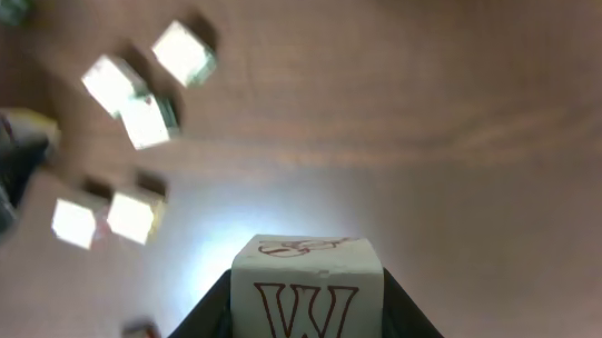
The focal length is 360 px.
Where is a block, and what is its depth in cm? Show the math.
Position in the image: (306, 302)
Edge pixels: (230, 302), (383, 302)
Span in the image = 383 - 230 = 153 px
Actual span ≈ 3.4 cm
Depth = focal length * actual span / span in the image = 360 * 3.4 / 153 = 8.0 cm
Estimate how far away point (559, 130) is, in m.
0.305
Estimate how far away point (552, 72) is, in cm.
29.8
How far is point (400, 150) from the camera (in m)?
0.311
